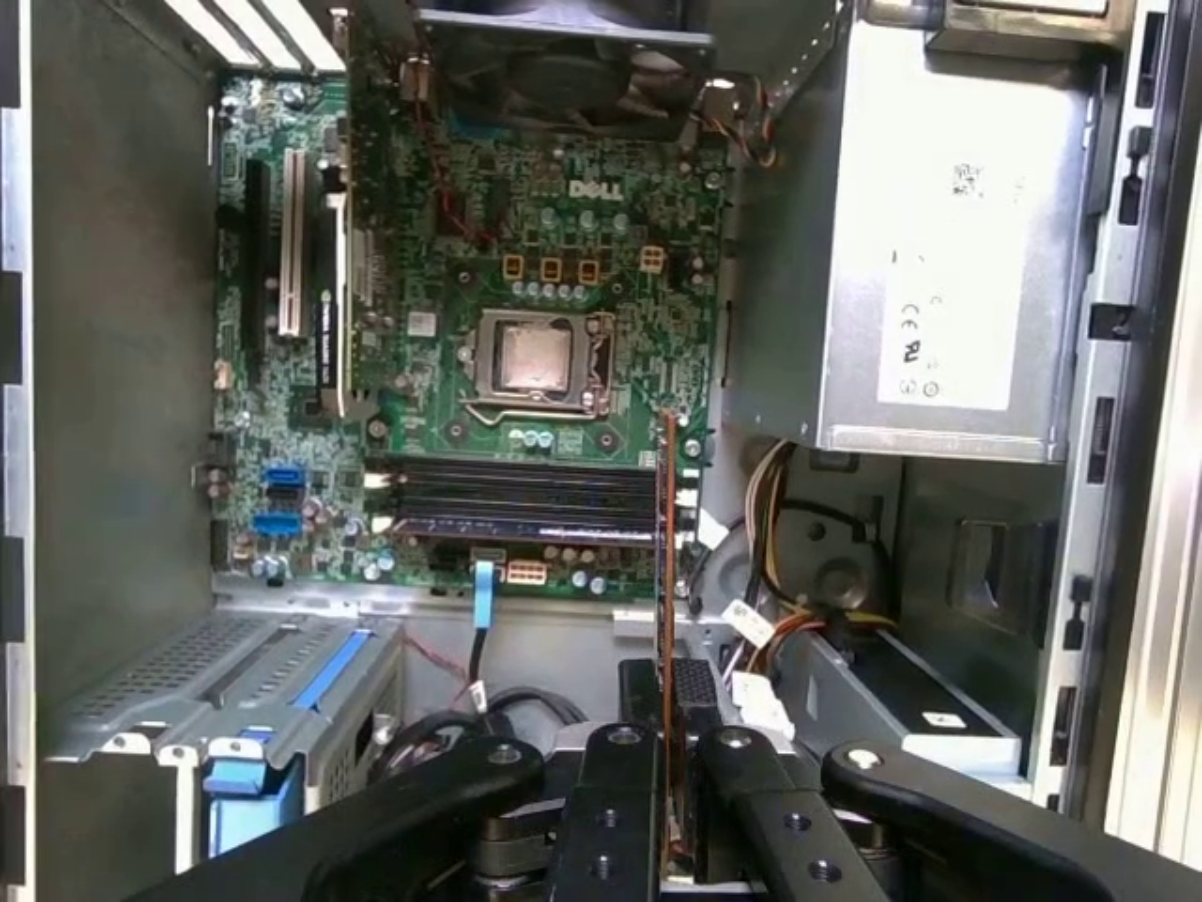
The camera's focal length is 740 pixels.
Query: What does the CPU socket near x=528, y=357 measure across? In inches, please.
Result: 1.9 in.
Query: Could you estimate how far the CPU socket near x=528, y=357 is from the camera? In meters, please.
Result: 0.363 m.
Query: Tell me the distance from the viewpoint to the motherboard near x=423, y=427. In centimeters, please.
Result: 36.9 cm.
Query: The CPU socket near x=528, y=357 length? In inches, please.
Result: 2.8 in.
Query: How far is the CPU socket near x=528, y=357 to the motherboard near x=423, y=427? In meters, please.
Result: 0.063 m.
